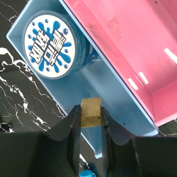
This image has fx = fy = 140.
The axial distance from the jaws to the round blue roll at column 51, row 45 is 3.8cm.
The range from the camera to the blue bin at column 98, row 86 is 21.0cm.
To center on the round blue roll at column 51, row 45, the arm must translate left.
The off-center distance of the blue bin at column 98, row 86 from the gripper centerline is 0.9cm to the right.
